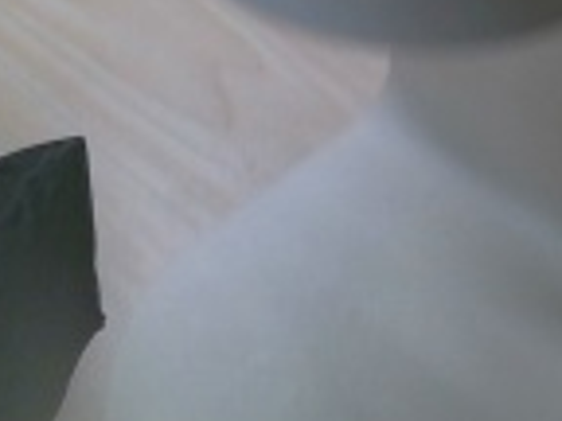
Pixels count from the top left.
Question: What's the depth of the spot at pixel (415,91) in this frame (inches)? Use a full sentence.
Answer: The range from the camera to the spot at pixel (415,91) is 8 inches.

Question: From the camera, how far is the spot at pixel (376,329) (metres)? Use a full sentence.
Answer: The distance from the camera to the spot at pixel (376,329) is 0.19 metres.

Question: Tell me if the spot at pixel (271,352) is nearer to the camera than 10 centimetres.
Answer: No.

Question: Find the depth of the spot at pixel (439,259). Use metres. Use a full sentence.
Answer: The camera is separated from the spot at pixel (439,259) by 0.19 metres.

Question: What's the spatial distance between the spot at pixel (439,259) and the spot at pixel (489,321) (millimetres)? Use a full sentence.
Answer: Measured in 3D, the distance from the spot at pixel (439,259) to the spot at pixel (489,321) is 19 millimetres.

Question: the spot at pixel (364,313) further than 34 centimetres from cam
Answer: No.

